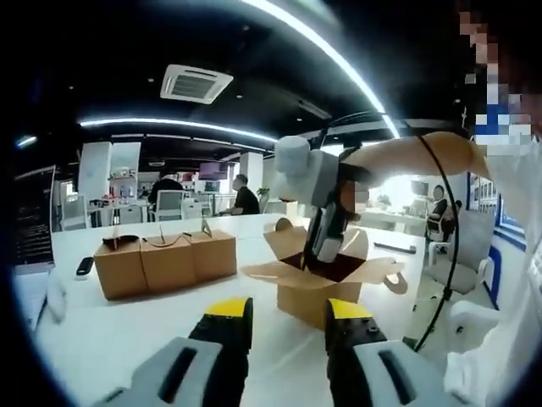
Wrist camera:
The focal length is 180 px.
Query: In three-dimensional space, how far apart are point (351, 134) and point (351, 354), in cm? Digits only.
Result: 524.8
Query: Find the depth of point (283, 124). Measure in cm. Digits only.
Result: 405.5
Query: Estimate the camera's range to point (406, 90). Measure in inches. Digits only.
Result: 72.3
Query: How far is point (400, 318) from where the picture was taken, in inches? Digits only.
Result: 8.0
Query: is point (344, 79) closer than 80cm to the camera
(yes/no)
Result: No.
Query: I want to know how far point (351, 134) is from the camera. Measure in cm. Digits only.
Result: 434.2
